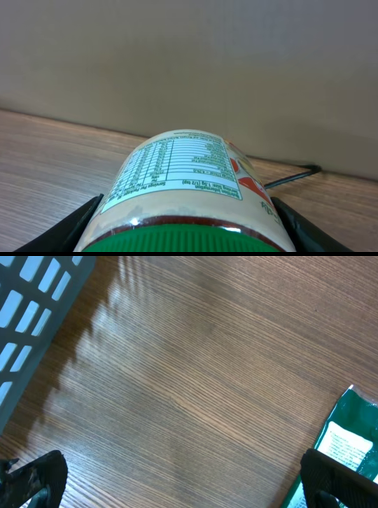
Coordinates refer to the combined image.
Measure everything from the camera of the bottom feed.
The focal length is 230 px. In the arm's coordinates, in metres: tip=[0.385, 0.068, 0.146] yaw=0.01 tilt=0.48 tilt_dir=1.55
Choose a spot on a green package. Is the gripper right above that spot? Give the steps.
Green package: pixel (373, 445)
Spot straight below the gripper: (182, 415)
Error right in the picture ≈ 0.215 m
Error up in the picture ≈ -0.032 m
Picture right, in the arm's axes = (cos(yaw), sin(yaw)) = (cos(0.01), sin(0.01)) = (1.000, 0.010)
Picture up, in the arm's axes = (-sin(yaw), cos(yaw)) = (-0.010, 1.000)
Move = error right × picture right + error up × picture up = 0.215 × (1.000, 0.010) + (-0.032) × (-0.010, 1.000) = (0.215, -0.030) m
New position = tip + move = (0.385, 0.068) + (0.215, -0.030) = (0.600, 0.038) m
Length of the move = √(0.215² + (-0.030)²) = 0.217 m
Lined up (within 0.02 m)? 0.217 ≥ 0.02, so no
